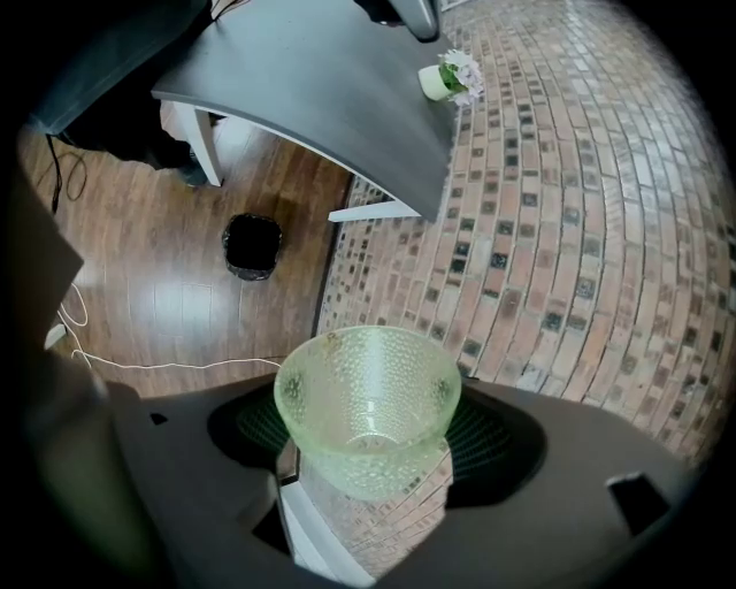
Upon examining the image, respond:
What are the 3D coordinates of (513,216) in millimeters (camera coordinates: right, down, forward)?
(412, -207, 387)

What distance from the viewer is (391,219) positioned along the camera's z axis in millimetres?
751

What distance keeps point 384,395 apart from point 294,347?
4.193 ft

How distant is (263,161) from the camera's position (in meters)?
0.777

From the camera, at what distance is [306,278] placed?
1.122 m

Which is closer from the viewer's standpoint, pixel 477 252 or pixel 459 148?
pixel 477 252

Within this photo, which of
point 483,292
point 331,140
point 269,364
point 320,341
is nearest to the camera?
point 320,341

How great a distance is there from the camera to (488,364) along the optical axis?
0.408 meters

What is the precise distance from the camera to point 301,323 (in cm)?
118.0

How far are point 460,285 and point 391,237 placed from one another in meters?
0.371

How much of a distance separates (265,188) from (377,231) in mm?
713

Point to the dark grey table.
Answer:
(309,82)

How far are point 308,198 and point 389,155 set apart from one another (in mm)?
783

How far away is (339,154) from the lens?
0.314 meters

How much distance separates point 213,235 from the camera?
73.7cm

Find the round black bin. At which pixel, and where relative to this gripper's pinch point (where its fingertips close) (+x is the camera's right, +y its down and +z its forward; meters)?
(251, 246), offset (-0.603, -0.276, 0.682)

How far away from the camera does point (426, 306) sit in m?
0.585

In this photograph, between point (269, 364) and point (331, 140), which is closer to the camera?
point (331, 140)

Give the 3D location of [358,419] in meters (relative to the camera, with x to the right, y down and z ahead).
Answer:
(-0.007, 0.087, 0.100)
